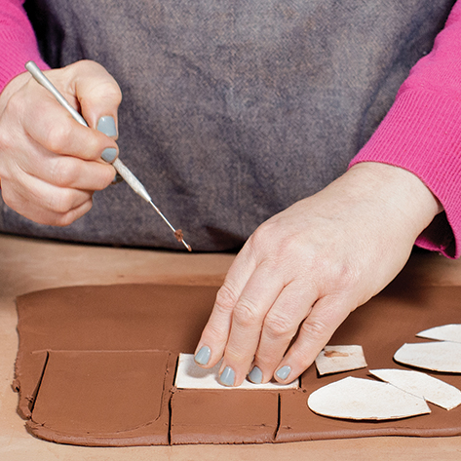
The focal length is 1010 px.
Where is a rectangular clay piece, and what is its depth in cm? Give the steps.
Pixel: (224, 416)
Edges: (172, 417), (278, 414)
Size in the image = sqrt((278 - 172)^2 + (417 - 414)^2) = 106 px
Physical size ≈ 6.0 cm
Distance = focal length * physical size / size in the image = 1010 * 6.0 / 106 = 57.2 cm
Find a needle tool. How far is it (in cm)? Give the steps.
Pixel: (117, 161)
Edges: (29, 61), (189, 250)
Size in the image = sqrt((189 - 29)^2 + (250 - 61)^2) = 248 px
Physical size ≈ 15.4 cm
Distance = focal length * physical size / size in the image = 1010 * 15.4 / 248 = 62.7 cm
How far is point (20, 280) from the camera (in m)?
0.749
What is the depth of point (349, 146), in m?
0.740
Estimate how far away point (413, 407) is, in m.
0.572
